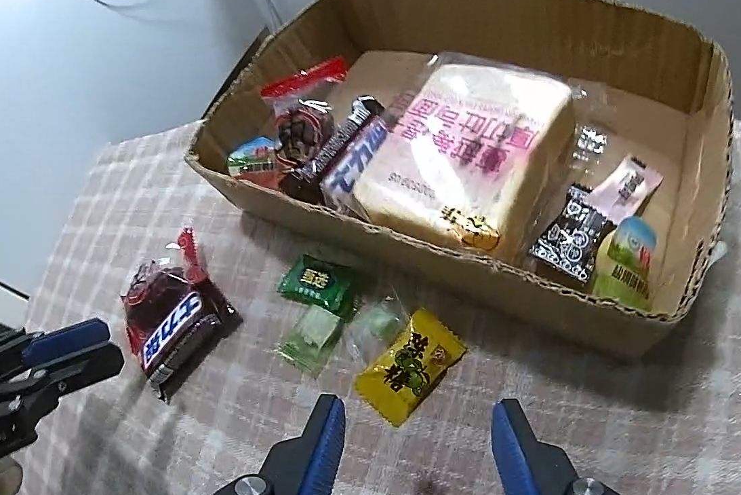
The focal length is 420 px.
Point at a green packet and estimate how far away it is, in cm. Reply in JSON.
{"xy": [314, 281], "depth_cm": 21.0}
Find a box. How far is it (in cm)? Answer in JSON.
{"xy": [665, 76], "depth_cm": 17.6}
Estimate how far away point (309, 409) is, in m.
0.194
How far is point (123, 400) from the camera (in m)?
0.229
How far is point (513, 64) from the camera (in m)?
0.229
